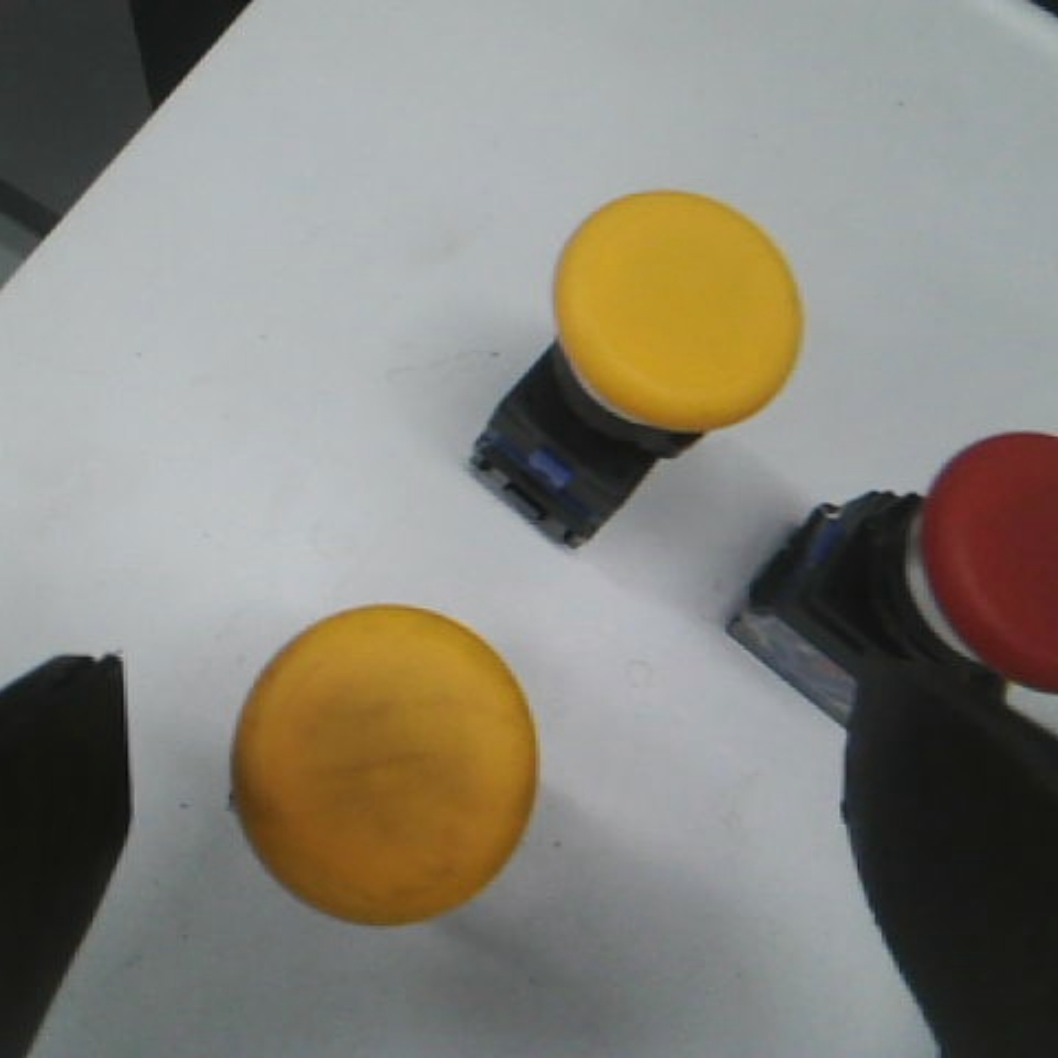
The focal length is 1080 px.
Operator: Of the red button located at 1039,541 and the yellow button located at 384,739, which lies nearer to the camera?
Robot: yellow button
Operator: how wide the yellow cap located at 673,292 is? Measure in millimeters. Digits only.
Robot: 36
